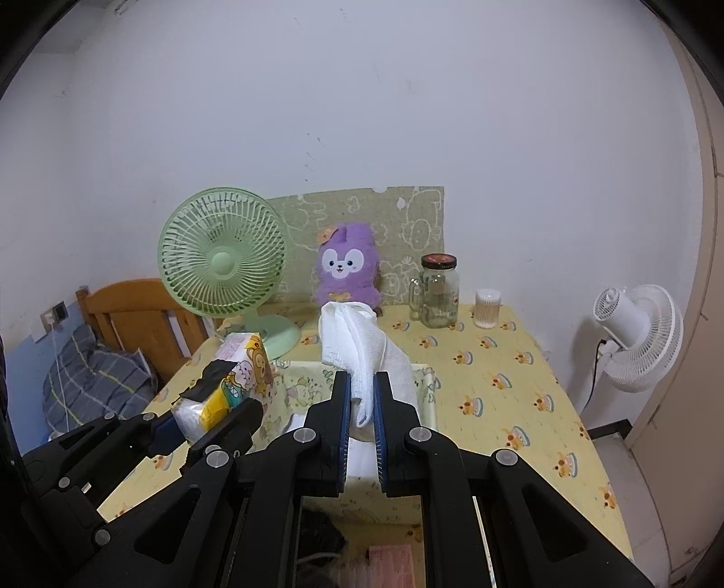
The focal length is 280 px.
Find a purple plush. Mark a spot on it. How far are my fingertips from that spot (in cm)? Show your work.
Where the fingertips would meet: at (362, 386), depth ≈ 12.9 cm
Purple plush: at (348, 260), depth ≈ 56.5 cm
Forward = object depth - fingertip depth = 56.5 - 12.9 = 43.6 cm
Right of the fingertips ≈ -2.5 cm
Down from the fingertips ≈ -13.8 cm
Straight-line distance = √(forward² + right² + down²) = √(43.6² + (-2.5)² + (-13.8)²) = 45.8 cm
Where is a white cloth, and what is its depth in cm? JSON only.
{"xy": [355, 346], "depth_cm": 12.7}
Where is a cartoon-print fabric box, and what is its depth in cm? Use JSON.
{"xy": [237, 374], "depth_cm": 13.4}
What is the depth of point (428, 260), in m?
0.52
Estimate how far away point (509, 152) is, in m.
0.49
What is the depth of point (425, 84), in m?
0.45
